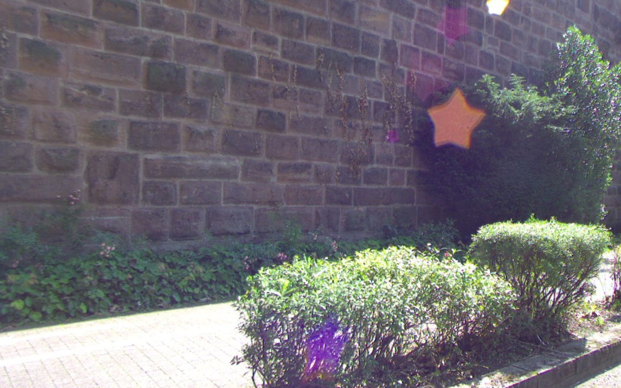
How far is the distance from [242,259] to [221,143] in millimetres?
2098

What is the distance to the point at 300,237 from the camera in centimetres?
863

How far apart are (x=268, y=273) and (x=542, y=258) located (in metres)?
3.58

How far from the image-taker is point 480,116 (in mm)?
9702

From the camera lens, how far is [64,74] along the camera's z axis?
258 inches

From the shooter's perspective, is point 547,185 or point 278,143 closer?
point 278,143

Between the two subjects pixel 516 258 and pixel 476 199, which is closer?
pixel 516 258

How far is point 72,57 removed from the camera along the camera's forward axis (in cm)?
661

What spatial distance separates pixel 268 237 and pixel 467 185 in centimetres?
423

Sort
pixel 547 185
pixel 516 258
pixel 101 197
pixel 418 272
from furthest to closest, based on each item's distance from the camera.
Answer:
pixel 547 185
pixel 418 272
pixel 101 197
pixel 516 258

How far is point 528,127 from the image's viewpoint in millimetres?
10217

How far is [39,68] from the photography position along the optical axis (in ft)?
21.0

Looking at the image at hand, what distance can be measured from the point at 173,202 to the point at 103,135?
126 cm

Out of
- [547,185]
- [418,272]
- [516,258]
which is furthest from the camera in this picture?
[547,185]

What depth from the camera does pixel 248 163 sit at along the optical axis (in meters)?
8.11

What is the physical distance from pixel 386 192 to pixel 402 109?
1667mm

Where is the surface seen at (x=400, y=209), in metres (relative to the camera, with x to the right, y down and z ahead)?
(1.84, 0.30, 10.12)

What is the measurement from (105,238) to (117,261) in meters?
0.28

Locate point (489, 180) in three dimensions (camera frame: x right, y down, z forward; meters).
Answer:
(3.58, -0.25, 9.86)

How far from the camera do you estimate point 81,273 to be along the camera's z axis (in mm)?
5597

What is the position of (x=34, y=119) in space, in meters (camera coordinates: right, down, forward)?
(-3.29, -0.86, 6.37)

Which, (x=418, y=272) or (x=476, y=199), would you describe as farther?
(x=476, y=199)

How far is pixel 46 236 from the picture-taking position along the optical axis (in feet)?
21.2
